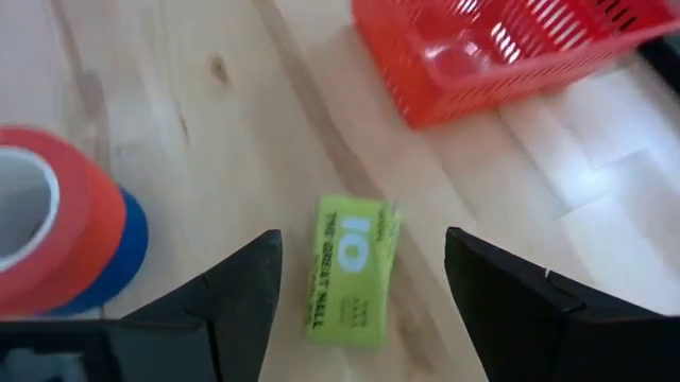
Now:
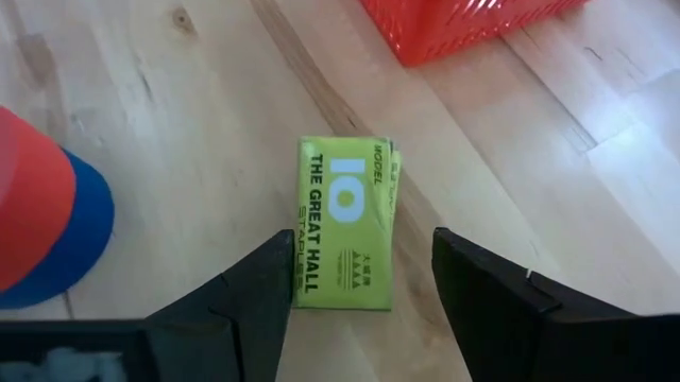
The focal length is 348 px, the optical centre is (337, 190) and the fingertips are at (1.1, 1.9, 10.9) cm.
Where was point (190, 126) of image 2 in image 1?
[220, 167]
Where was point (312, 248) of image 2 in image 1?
[321, 291]
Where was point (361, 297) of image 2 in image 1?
[358, 335]
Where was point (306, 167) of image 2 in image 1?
[322, 222]
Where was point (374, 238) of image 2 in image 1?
[372, 287]
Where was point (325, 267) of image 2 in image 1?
[331, 308]
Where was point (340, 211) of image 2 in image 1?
[347, 262]
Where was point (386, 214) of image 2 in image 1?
[384, 267]
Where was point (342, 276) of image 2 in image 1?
[344, 317]
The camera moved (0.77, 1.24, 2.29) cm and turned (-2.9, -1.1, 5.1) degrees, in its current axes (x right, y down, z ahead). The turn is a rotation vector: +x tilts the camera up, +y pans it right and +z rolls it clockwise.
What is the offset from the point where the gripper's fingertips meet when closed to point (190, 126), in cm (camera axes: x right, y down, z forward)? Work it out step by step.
In image 1: (220, 167)
Lens distortion: small
With the camera's turn undone = (220, 167) rotated by (2.9, 1.1, -5.1) degrees = (225, 160)
Parallax in x = 225 - 190 = 35 px
Pixels from centre = 225 - 337 = -112 px
Depth = (focal length * move right - pixels from centre * move ahead) / parallax = (348 * 0.77 - (-112) * 2.29) / 35 = (267.96 - (-256.48)) / 35 = 524.44 / 35 = 15.0 cm
Right of the camera = (x - centre x) * depth / focal length = (190 - 337) * 15.0 / 348 = -6.3 cm
Down from the camera = (y - centre y) * depth / focal length = (126 - 190) * 15.0 / 348 = -2.8 cm
From the fingertips = (right, down, depth) - fingertips = (-6.3, -2.8, 15.0) - (1.1, 1.9, 10.9) = (-7.4, -4.7, 4.1) cm
Between the fingers? no
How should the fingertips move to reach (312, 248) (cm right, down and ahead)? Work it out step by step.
In image 1: (321, 291)
Lens distortion: small
With the camera's turn undone = (321, 291) rotated by (2.9, 1.1, -5.1) degrees = (336, 273)
Parallax in y = 273 - 248 = 25 px
Pixels from centre = 273 - 190 = 83 px
Depth = (focal length * move down - pixels from centre * move ahead) / parallax = (348 * 1.24 - 83 * 2.29) / 25 = (431.52 - 190.07) / 25 = 241.45 / 25 = 9.7 cm
Right of the camera = (x - centre x) * depth / focal length = (312 - 337) * 9.7 / 348 = -0.7 cm
Down from the camera = (y - centre y) * depth / focal length = (248 - 190) * 9.7 / 348 = 1.6 cm
From the fingertips = (right, down, depth) - fingertips = (-0.7, 1.6, 9.7) - (1.1, 1.9, 10.9) = (-1.8, -0.3, -1.2) cm
Between the fingers? yes
